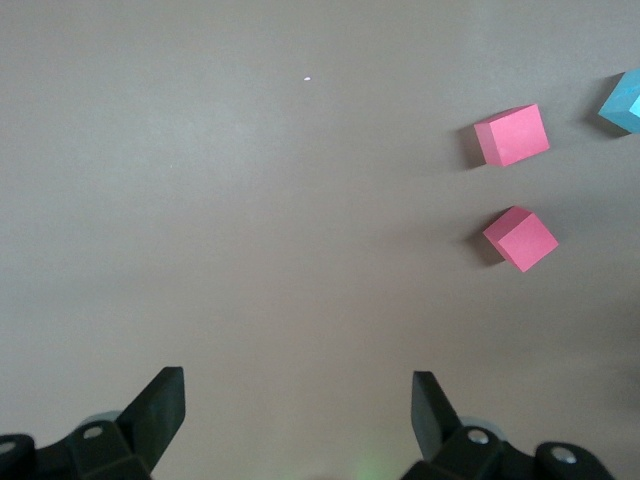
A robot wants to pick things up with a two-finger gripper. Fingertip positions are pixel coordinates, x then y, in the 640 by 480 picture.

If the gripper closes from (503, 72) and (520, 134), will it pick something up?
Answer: No

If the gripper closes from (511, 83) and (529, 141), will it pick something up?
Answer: No

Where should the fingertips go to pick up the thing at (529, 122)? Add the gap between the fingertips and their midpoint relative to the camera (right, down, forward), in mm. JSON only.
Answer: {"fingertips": [[486, 113], [530, 159]], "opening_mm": 87, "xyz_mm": [246, -143, 511]}

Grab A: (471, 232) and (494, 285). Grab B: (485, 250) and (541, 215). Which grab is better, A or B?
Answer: B

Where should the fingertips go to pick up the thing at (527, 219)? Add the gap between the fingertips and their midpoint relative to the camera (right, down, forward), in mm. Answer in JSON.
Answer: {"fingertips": [[495, 260], [546, 222]], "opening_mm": 85, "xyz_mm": [280, -3, 546]}

